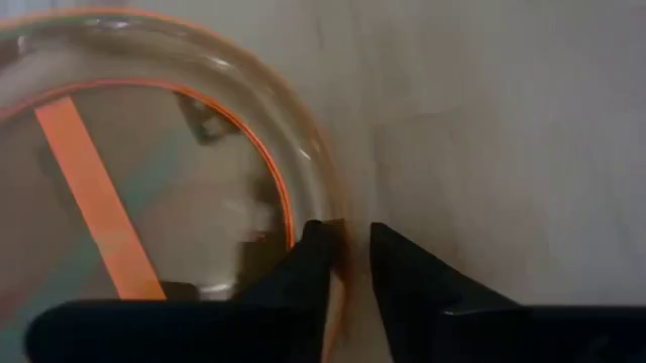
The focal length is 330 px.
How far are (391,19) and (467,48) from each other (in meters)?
0.029

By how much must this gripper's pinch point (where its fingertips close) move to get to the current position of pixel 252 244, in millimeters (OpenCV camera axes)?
(-35, 2, 4)

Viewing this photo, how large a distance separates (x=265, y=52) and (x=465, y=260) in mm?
102

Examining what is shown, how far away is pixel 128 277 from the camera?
11.8 cm

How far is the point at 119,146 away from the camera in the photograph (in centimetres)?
13.0

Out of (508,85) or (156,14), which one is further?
(156,14)

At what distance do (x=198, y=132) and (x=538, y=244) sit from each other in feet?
0.391

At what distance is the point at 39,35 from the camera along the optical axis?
14.5 cm

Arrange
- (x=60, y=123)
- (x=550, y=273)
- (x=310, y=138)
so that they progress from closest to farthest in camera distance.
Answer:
(x=550, y=273), (x=310, y=138), (x=60, y=123)

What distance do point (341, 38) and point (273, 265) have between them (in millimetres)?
85

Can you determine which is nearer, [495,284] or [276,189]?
[495,284]

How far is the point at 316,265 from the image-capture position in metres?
0.074

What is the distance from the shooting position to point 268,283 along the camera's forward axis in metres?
0.065

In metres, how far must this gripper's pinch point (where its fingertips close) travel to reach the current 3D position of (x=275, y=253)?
0.028

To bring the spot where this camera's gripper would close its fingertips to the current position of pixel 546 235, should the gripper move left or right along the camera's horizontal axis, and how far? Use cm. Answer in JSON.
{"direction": "right", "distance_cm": 5.1}

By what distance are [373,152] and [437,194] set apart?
0.024m

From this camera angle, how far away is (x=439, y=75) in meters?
0.107

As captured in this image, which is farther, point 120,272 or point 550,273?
point 120,272

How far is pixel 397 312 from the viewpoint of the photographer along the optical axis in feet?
0.263

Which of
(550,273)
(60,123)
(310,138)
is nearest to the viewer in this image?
(550,273)

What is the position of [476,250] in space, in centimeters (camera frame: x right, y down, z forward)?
(4.3, 1.9, 9.3)

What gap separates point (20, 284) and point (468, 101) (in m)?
0.177

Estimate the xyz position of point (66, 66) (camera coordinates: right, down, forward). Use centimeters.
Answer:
(-11.3, -5.2, 14.1)

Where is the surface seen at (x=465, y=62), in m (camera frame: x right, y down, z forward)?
(0.046, -0.040, 0.106)

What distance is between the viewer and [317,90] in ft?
0.384

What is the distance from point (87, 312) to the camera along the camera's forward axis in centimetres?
3.4

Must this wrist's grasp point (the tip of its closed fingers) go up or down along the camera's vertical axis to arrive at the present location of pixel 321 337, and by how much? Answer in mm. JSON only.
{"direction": "down", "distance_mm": 19}
